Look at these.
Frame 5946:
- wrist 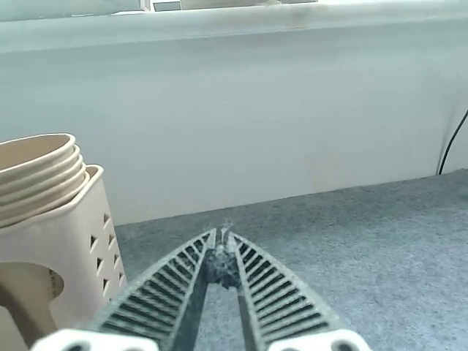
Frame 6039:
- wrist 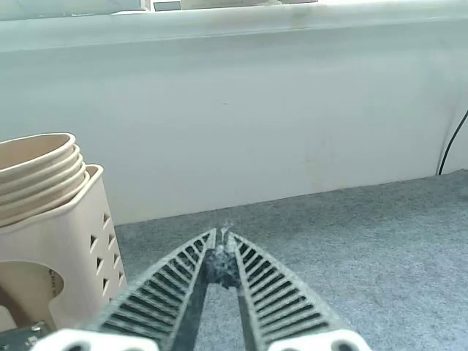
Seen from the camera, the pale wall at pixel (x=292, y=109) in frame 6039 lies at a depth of 46 cm.
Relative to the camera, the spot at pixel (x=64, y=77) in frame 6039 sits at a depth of 39 cm.
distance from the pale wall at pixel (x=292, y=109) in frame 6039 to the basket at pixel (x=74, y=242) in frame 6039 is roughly 35 cm
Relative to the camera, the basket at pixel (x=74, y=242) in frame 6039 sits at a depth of 18 cm.
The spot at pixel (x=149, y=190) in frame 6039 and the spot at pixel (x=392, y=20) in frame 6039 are 40 cm apart.
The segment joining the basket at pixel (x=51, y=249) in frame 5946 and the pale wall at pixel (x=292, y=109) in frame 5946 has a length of 36 cm.
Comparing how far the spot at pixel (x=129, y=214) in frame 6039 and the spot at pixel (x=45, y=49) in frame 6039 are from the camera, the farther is the spot at pixel (x=129, y=214) in frame 6039.
